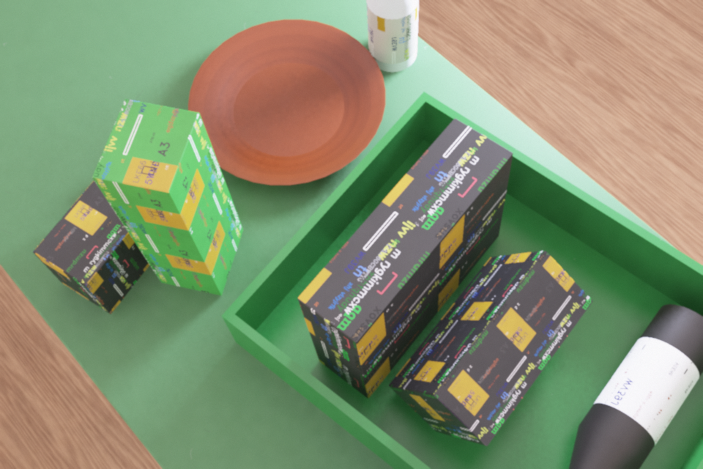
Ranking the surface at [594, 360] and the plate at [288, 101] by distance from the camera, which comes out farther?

plate at [288, 101]

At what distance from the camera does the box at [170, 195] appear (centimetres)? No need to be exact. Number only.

66

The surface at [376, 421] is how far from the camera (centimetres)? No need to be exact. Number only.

79

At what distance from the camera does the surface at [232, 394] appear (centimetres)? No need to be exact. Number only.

81

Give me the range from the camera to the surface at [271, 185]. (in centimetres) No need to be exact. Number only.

88

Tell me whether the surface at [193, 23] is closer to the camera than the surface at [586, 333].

No

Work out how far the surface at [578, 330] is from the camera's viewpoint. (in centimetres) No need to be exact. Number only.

82

